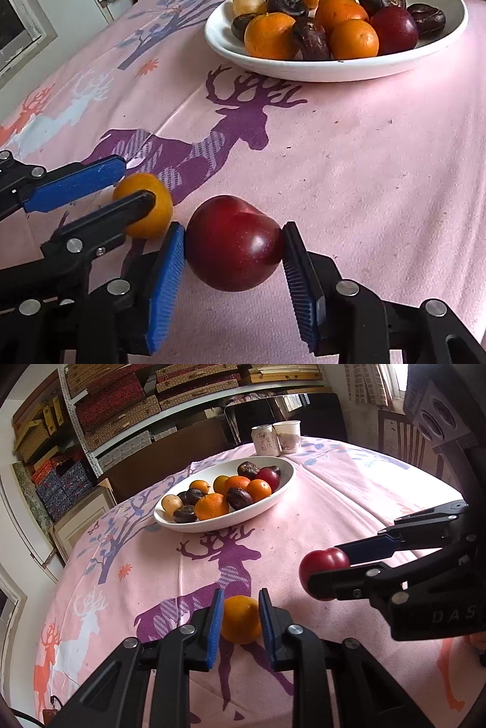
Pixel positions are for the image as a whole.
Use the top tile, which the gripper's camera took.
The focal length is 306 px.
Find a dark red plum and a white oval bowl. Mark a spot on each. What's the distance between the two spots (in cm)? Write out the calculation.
Dark red plum: at (232, 242), depth ≈ 10.7 cm
White oval bowl: at (331, 71), depth ≈ 18.2 cm
Gap across the image ≈ 10.4 cm
Depth gap = 18.2 − 10.7 = 7.5 cm
Straight-line distance = √(gap across the image² + depth gap²) = √(10.4² + 7.5²) = 12.8 cm
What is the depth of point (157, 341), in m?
0.068
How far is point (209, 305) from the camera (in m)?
0.136
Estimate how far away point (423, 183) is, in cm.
14.1
